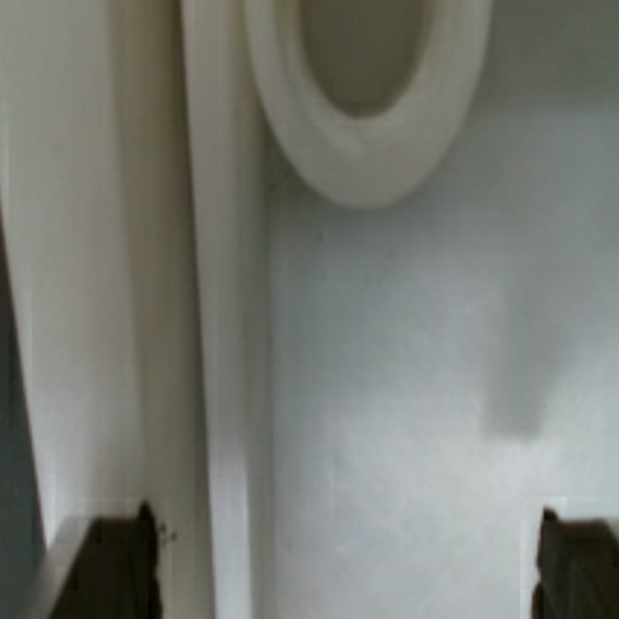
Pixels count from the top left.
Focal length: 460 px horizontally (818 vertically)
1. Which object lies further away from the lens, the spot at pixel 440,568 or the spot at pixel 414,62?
The spot at pixel 440,568
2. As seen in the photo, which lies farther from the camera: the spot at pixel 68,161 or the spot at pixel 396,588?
The spot at pixel 396,588
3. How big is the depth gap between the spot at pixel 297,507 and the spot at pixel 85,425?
30 mm
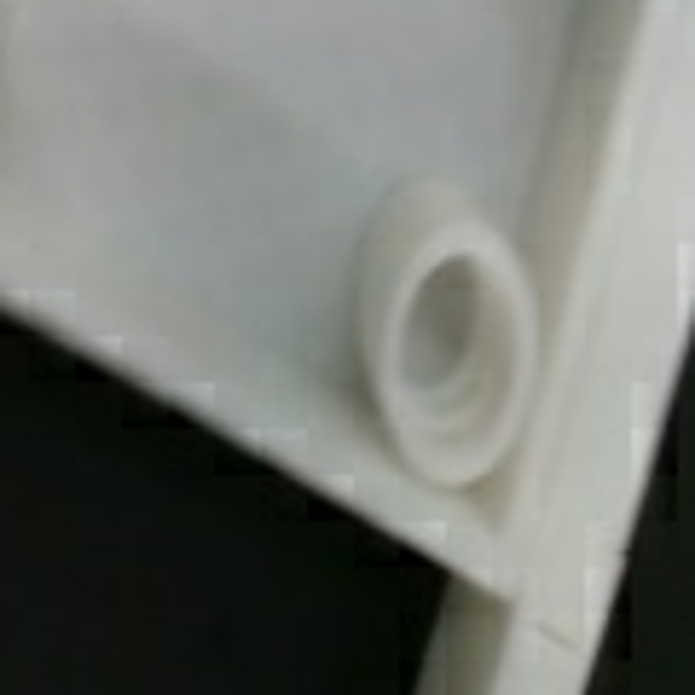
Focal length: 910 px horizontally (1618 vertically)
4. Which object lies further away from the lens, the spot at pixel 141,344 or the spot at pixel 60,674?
The spot at pixel 60,674
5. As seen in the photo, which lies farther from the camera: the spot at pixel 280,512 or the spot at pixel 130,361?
The spot at pixel 280,512
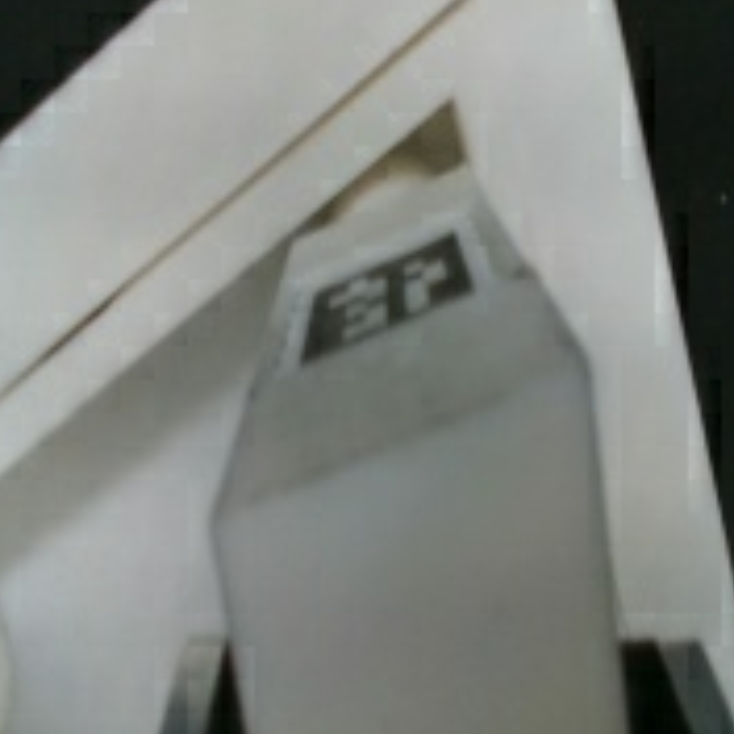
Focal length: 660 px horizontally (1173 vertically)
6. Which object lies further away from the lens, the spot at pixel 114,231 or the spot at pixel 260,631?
The spot at pixel 114,231
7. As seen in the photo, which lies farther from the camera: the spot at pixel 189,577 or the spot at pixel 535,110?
The spot at pixel 189,577
